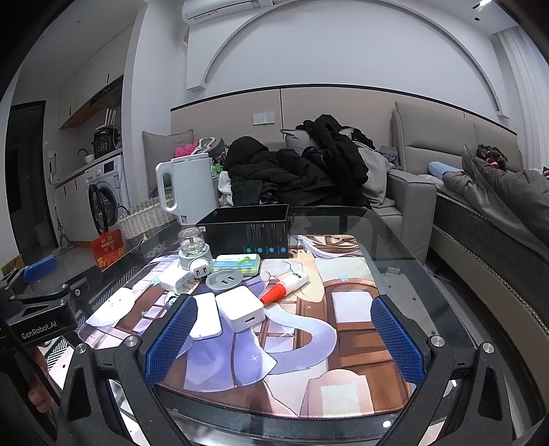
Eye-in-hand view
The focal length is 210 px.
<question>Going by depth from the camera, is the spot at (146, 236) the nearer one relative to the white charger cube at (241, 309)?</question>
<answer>No</answer>
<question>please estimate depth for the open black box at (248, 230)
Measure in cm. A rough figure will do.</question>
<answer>37 cm</answer>
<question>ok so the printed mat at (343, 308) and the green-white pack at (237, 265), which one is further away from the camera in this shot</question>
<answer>The green-white pack</answer>
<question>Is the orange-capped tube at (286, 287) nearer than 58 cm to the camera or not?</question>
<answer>Yes</answer>
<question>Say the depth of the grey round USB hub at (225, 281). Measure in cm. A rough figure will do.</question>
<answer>30 cm</answer>
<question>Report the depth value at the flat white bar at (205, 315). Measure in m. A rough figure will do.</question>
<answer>0.24 m</answer>
